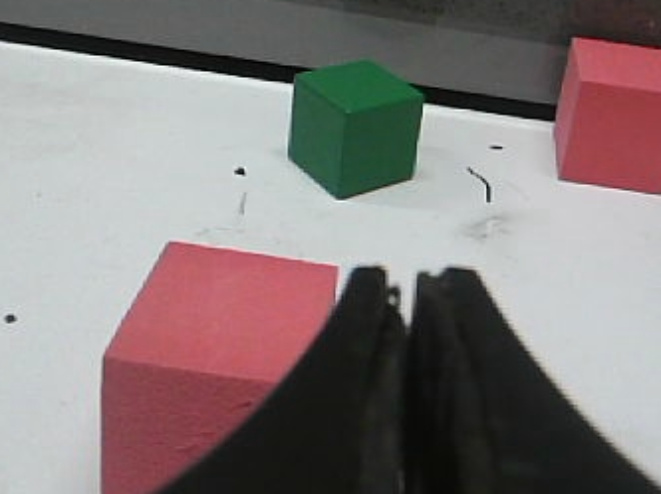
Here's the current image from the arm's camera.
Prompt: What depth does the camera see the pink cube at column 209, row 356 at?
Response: 0.289 m

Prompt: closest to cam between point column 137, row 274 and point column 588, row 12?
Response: Point column 137, row 274

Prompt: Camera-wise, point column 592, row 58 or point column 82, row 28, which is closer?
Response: Point column 592, row 58

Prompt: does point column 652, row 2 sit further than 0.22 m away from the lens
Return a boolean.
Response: True

